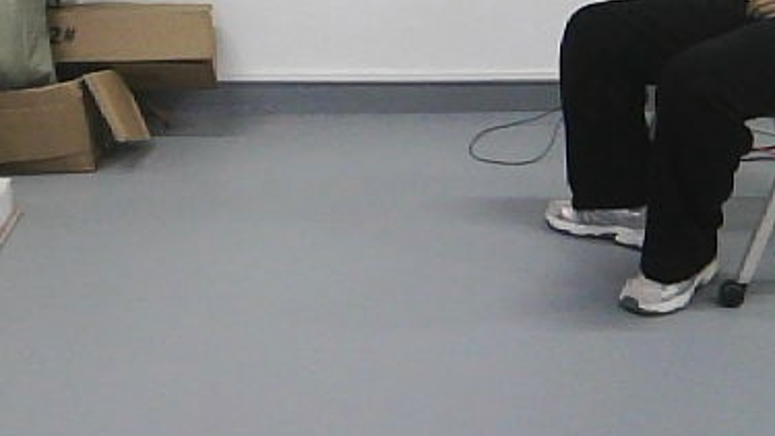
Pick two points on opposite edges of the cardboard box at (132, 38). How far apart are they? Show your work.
Real size ≈ 23.4 cm
Endpoints: (132, 5), (132, 87)
Apparent size = 87 − 5 = 82 px
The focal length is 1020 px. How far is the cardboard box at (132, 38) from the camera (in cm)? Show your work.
Depth = focal length × real size ÷ apparent size = 1020 × 23.4 ÷ 82 = 291.1 cm
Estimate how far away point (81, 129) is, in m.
2.819
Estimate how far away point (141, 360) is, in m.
1.956
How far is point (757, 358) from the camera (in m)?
1.949
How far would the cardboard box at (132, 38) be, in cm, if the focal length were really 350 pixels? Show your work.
Depth = focal length × real size ÷ apparent size = 350 × 23.4 ÷ 82 = 99.9 cm
